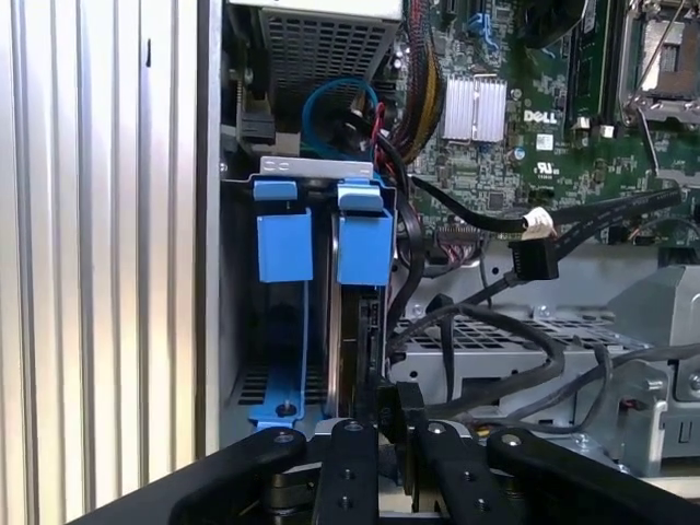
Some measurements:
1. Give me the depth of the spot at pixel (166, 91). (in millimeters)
304 millimeters
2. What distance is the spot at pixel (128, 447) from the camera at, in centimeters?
32.7 centimeters
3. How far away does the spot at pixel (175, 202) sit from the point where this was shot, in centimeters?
31.3 centimeters
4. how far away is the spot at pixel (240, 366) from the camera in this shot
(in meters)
0.259 meters
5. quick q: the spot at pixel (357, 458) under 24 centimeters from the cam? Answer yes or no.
yes
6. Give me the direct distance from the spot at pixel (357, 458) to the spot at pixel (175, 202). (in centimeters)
26.6 centimeters
